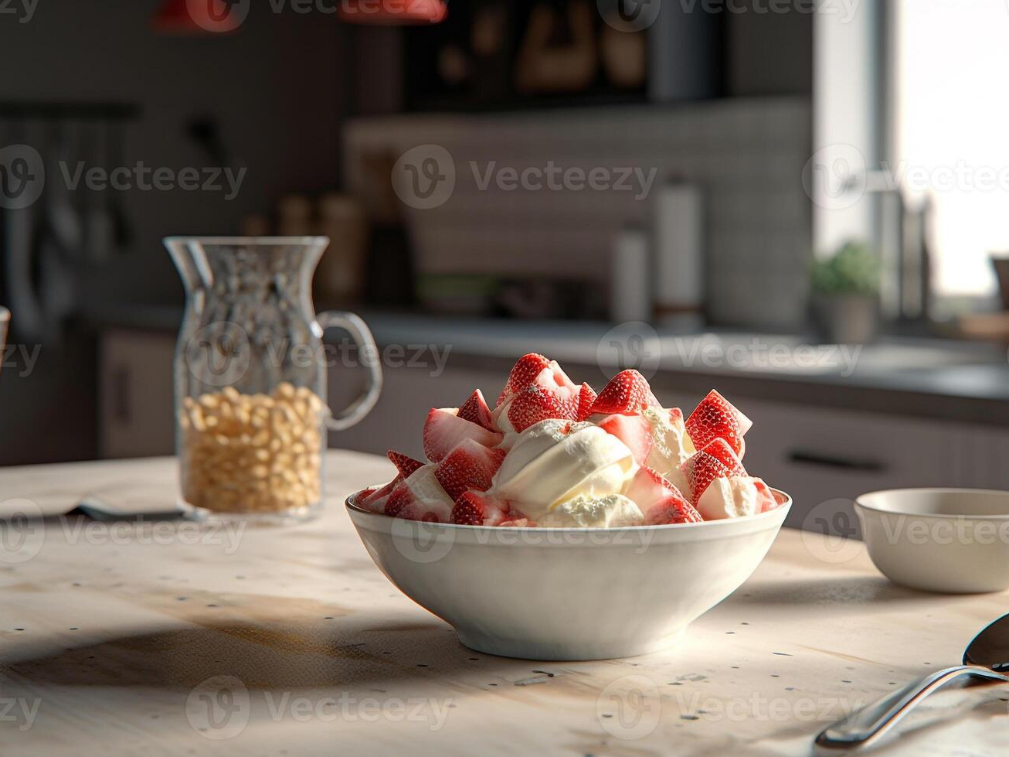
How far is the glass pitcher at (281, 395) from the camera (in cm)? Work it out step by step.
Edge pixels: (275, 236), (277, 519)
Physical span ≈ 27.7 cm
Apparent span = √((277 - 275)² + (519 - 236)²) = 283 px
Focal length ≈ 1440 px
Depth = focal length × physical span / apparent span = 1440 × 27.7 / 283 = 140.9 cm
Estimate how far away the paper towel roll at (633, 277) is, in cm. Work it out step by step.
Edge pixels: (630, 229), (630, 323)
Physical span ≈ 22.4 cm
Apparent span = 323 - 229 = 94 px
Depth = focal length × physical span / apparent span = 1440 × 22.4 / 94 = 343.1 cm
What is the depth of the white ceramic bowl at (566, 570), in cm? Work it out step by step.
Edge pixels: (345, 509), (790, 509)
Physical span ≈ 26.5 cm
Apparent span = 790 - 345 = 445 px
Depth = focal length × physical span / apparent span = 1440 × 26.5 / 445 = 85.8 cm
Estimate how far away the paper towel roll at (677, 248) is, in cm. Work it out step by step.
Edge pixels: (677, 182), (677, 332)
Physical span ≈ 35.3 cm
Apparent span = 332 - 182 = 150 px
Depth = focal length × physical span / apparent span = 1440 × 35.3 / 150 = 338.9 cm
